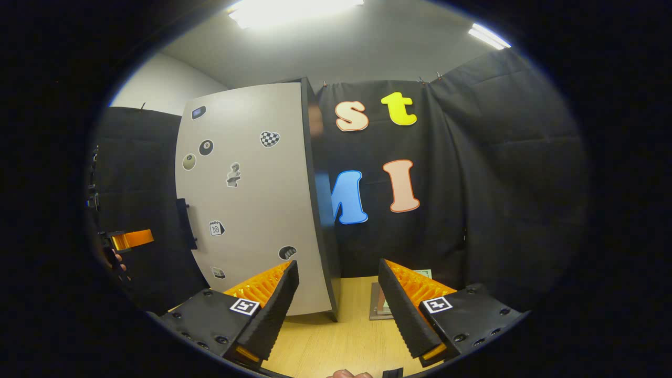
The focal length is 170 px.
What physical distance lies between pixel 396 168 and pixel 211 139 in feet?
2.793

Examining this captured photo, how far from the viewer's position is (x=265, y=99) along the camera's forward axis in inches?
13.29

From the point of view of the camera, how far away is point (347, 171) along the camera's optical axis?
2.865 feet

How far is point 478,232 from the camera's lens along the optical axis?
0.595 m

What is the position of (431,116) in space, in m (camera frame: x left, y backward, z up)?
(-0.602, -0.833, 0.555)

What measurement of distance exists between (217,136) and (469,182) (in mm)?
1044

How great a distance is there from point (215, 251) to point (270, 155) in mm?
303

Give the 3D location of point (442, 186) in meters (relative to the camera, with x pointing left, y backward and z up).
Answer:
(-0.579, -0.789, 0.041)

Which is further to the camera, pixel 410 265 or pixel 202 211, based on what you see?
pixel 410 265

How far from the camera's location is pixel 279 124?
34.7cm

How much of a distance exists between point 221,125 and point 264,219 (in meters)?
0.294

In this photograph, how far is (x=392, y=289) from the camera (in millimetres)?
99

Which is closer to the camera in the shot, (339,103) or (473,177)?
(473,177)

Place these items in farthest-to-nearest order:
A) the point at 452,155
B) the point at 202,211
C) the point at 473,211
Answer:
1. the point at 452,155
2. the point at 473,211
3. the point at 202,211

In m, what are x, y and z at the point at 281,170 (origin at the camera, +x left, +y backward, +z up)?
(0.122, -0.350, 0.056)

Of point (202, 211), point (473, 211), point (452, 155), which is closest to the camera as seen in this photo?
point (202, 211)

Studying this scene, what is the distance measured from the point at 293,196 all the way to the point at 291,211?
0.038 m

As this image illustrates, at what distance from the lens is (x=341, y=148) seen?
2.889 ft

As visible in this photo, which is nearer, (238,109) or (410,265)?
(238,109)

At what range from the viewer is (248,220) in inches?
13.03

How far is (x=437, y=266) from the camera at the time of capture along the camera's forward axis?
789mm

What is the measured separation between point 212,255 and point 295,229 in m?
0.241

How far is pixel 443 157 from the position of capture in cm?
78.9
